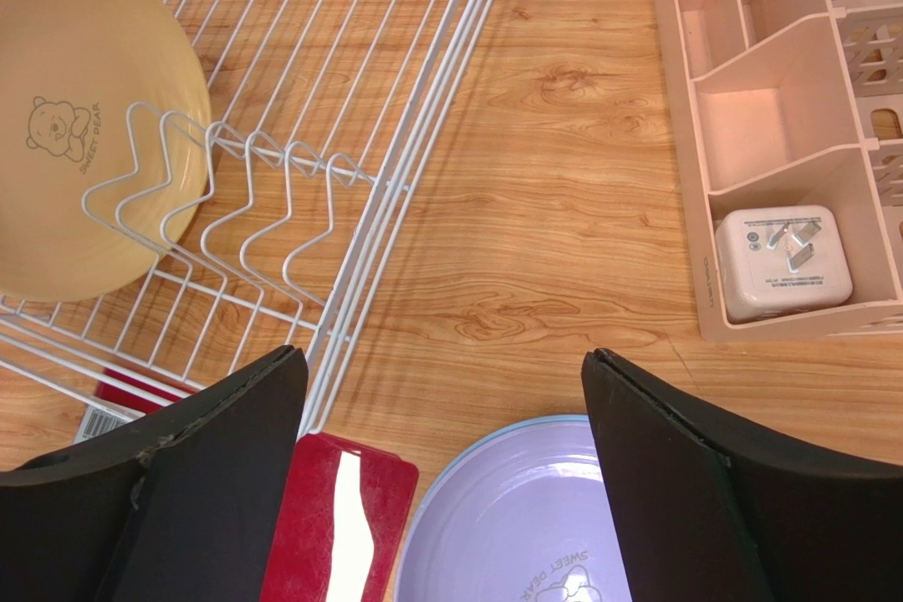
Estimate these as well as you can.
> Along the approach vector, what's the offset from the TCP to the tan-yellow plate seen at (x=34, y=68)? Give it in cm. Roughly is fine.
About 20 cm.
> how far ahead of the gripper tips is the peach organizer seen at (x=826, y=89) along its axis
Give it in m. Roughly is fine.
The peach organizer seen at (x=826, y=89) is 0.20 m ahead.
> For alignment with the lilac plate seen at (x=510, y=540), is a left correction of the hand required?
No.
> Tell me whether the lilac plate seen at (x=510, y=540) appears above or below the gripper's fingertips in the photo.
In the photo, the lilac plate seen at (x=510, y=540) is below the gripper's fingertips.
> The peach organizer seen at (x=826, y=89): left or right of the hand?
Right.
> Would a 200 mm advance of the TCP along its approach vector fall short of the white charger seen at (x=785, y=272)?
No.
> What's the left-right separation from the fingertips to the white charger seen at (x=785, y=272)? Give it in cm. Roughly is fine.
My estimate is 18 cm right.
